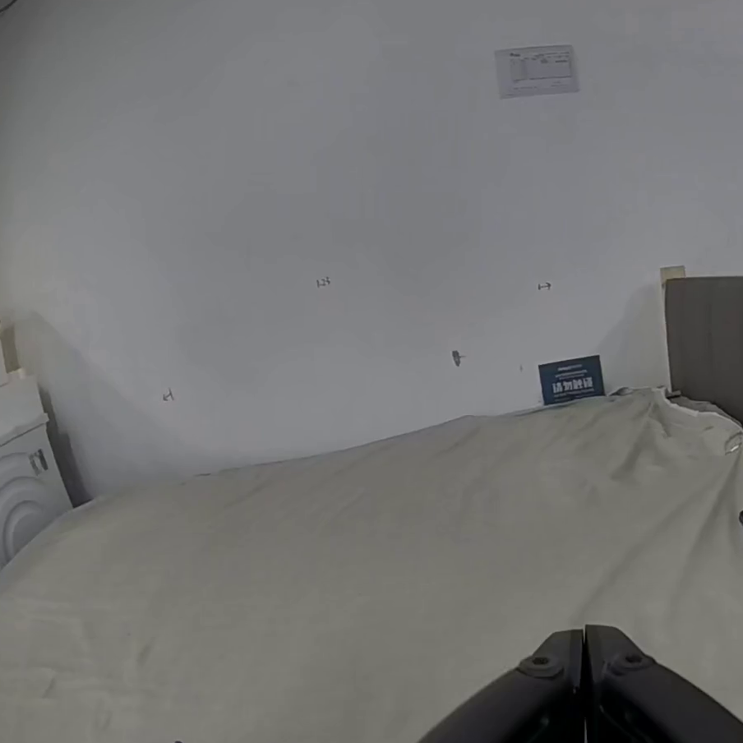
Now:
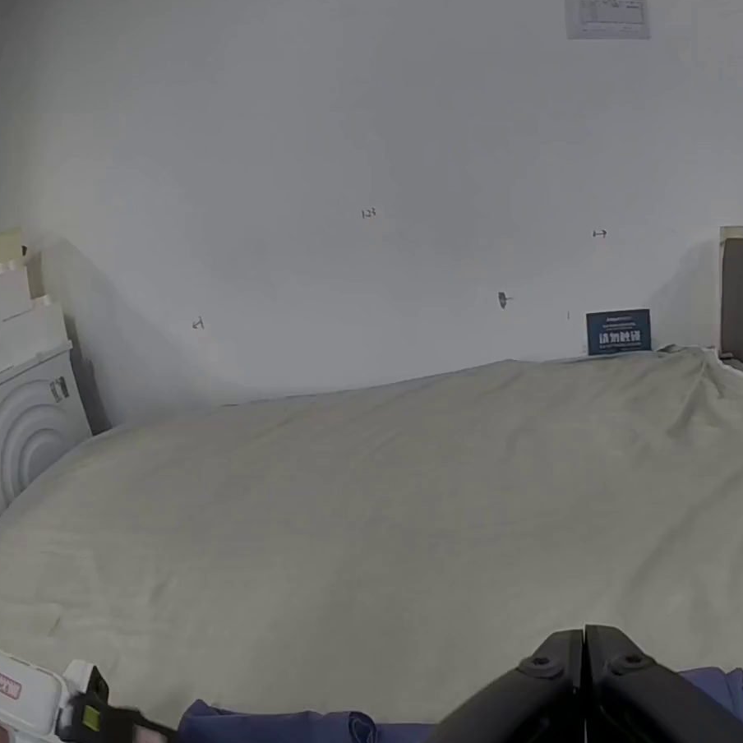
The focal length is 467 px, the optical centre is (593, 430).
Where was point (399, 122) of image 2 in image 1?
[346, 191]
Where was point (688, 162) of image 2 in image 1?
[624, 208]
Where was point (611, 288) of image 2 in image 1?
[559, 337]
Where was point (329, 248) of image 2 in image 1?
[288, 318]
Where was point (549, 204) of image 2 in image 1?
[493, 261]
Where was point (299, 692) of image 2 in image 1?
[276, 739]
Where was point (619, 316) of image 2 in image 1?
[570, 365]
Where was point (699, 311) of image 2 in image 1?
[646, 352]
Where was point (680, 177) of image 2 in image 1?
[618, 224]
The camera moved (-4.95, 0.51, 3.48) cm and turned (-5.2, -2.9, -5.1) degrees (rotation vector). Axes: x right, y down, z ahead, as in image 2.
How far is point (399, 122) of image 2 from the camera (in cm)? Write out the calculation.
In image 1: (346, 191)
Lens distortion: too large to triangulate
Depth by eye ≈ 98.1 cm
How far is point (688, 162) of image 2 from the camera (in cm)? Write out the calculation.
In image 1: (624, 208)
Lens distortion: too large to triangulate
Depth by eye ≈ 111.6 cm
